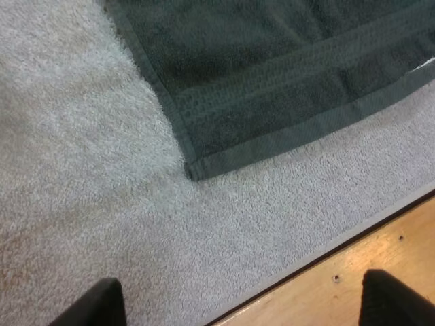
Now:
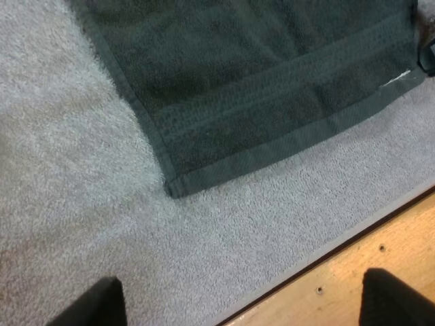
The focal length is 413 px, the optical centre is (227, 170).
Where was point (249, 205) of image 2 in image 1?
[267, 190]
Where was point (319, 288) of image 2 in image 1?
[336, 277]
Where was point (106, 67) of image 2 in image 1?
[127, 47]
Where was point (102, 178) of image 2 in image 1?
[121, 160]
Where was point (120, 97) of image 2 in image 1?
[140, 78]
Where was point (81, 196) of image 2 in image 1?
[100, 177]
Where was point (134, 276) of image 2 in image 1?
[151, 257]
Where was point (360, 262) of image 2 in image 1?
[378, 251]
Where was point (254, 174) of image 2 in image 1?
[273, 160]
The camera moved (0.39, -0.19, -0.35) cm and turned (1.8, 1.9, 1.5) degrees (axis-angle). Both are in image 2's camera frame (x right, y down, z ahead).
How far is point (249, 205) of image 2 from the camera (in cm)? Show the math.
Match in image 1: (267, 190)
Lens distortion: small
Without the rotation = (267, 190) rotated by (-1.8, -1.9, -1.5) degrees = (254, 202)
Parallax in x = 254 - 249 = 5 px, too small to triangulate
Estimated depth ≈ 31.6 cm
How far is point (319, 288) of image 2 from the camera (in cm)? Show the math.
Match in image 1: (336, 277)
Lens distortion: small
Without the rotation = (336, 277) rotated by (-1.8, -1.9, -1.5) degrees = (325, 287)
Parallax in x = 325 - 319 = 6 px, too small to triangulate
Estimated depth ≈ 32.8 cm
